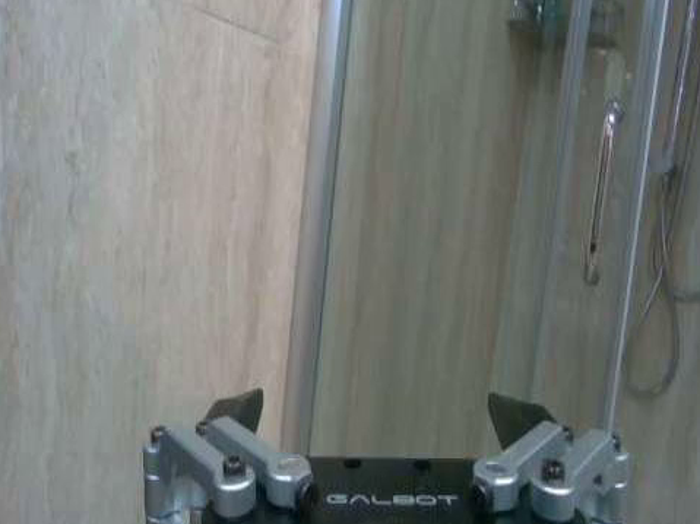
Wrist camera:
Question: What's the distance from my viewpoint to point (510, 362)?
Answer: roughly 56.8 centimeters

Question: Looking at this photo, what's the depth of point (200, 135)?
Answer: roughly 60.7 centimeters

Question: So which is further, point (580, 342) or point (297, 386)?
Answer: point (297, 386)

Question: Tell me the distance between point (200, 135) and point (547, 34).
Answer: roughly 43.5 centimeters

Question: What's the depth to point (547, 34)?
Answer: roughly 54.9 centimeters

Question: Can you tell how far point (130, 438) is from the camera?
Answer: roughly 58.9 centimeters

